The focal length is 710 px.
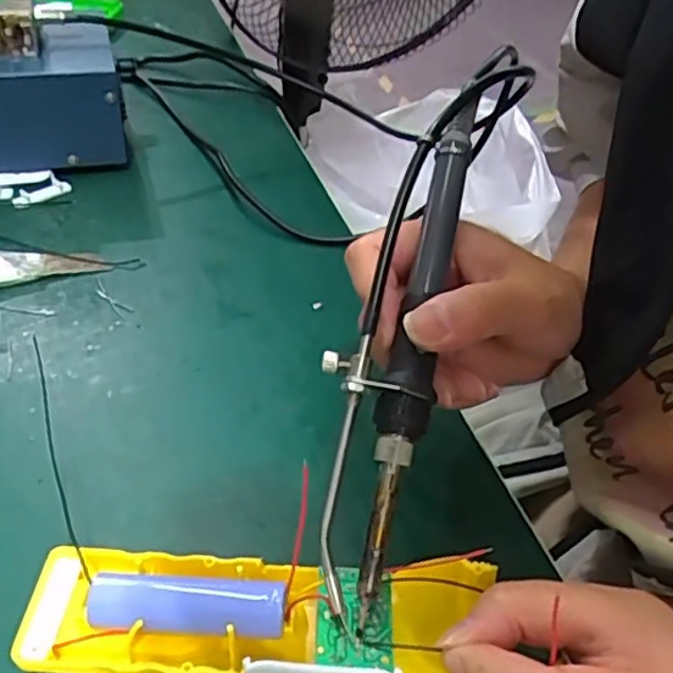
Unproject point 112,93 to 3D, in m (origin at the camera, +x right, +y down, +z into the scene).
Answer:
(-0.139, -0.151, 0.441)

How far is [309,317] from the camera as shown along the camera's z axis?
0.393 meters

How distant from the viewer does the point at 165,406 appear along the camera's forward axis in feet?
1.115

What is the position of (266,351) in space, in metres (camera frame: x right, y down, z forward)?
(-0.037, 0.008, 0.371)

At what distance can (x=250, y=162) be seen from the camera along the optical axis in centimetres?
50.5

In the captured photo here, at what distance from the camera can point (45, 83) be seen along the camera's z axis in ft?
1.395

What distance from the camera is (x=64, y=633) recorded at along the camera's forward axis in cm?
24.4

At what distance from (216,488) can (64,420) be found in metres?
0.081

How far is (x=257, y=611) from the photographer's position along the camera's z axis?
239 millimetres

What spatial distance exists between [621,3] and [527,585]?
0.241 metres

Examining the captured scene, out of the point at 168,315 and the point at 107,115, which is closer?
the point at 168,315

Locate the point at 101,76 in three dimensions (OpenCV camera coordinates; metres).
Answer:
(-0.144, -0.160, 0.436)

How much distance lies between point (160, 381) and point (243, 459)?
0.063 metres

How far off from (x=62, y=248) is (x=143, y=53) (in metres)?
0.265

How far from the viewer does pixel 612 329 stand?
27.3cm

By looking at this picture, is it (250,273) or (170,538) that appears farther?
(250,273)

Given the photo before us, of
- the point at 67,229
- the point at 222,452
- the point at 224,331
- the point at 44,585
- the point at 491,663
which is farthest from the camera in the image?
the point at 67,229

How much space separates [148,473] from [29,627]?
8.3 centimetres

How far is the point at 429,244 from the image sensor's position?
0.895 ft

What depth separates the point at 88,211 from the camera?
45.0 cm

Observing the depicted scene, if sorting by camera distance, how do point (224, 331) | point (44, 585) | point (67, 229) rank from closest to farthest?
point (44, 585)
point (224, 331)
point (67, 229)

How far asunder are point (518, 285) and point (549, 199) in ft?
1.771

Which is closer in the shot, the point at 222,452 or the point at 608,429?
the point at 608,429
